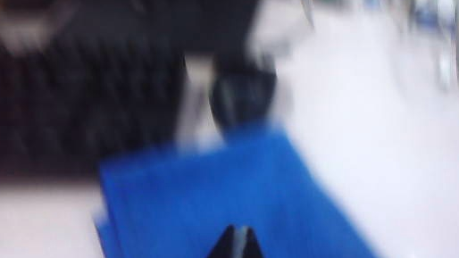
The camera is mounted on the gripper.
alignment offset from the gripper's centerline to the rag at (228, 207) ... 2.7cm to the left; 13.8cm down.
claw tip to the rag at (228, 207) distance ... 19.4cm.
